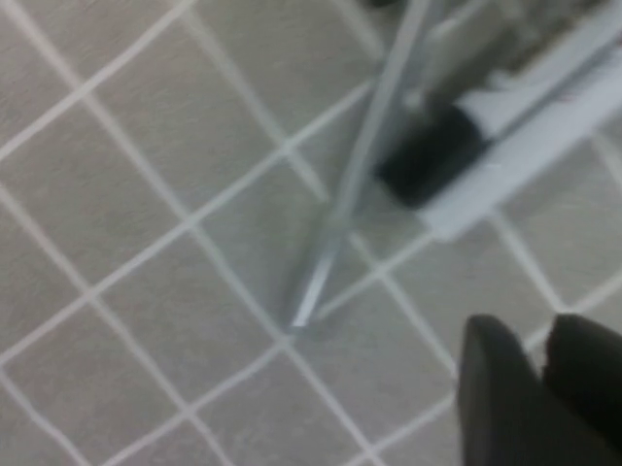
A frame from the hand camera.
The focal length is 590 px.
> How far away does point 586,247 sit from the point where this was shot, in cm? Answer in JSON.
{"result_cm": 19.7}
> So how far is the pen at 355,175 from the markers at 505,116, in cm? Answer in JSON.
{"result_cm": 4.9}
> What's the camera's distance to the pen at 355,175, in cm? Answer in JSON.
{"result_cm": 18.9}
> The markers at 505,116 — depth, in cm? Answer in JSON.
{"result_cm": 18.2}
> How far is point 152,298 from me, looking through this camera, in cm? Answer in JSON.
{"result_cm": 19.3}
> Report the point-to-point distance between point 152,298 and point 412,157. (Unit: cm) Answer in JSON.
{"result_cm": 9.6}
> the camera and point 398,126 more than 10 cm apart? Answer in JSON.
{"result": true}
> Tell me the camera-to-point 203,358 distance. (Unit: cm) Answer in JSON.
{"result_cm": 19.7}
